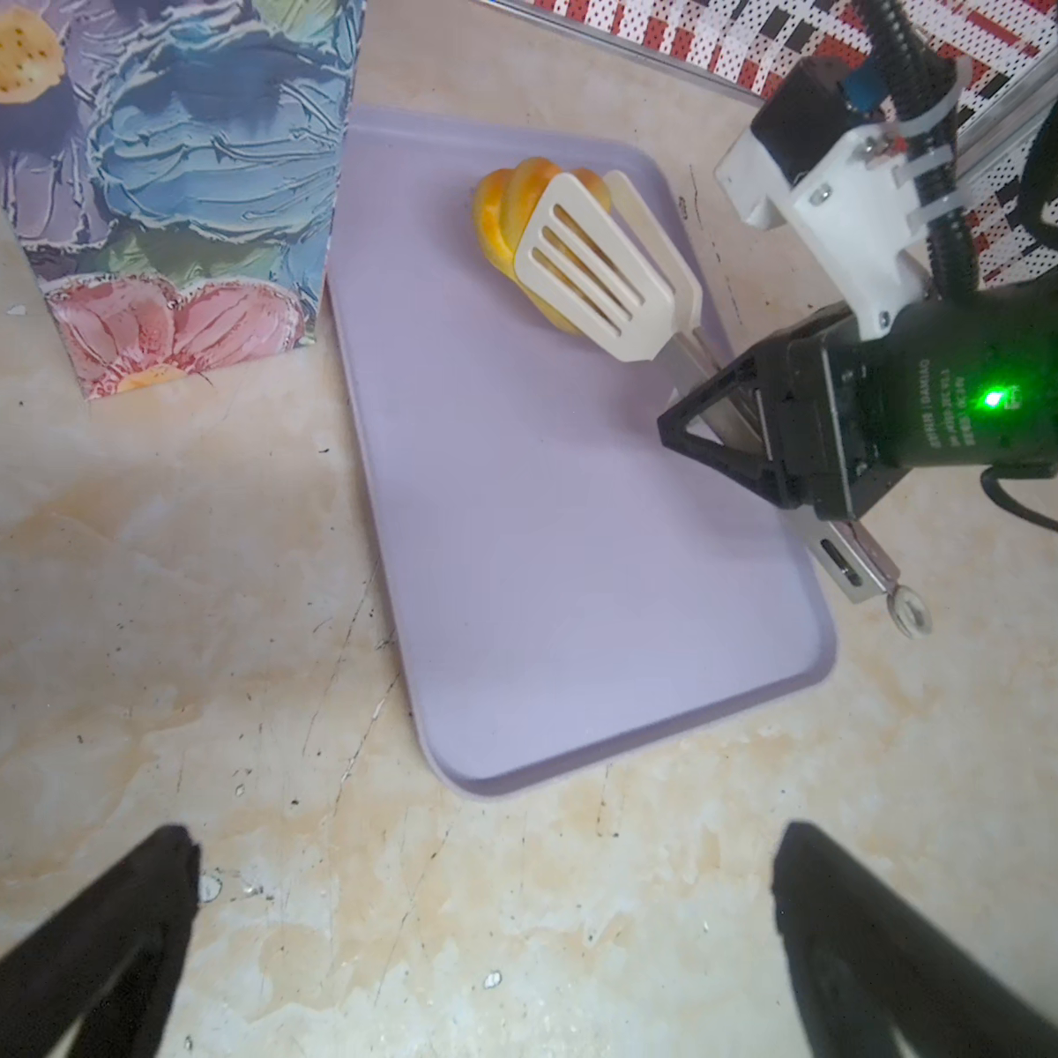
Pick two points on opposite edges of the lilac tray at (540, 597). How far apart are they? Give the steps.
Physical size ≈ 38.5 cm
Edges: (424, 115), (649, 743)
Apparent size = sqrt((649 - 424)^2 + (743 - 115)^2) = 667 px
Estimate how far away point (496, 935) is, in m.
0.258
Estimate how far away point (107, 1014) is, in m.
0.081
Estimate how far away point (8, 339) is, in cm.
26.7
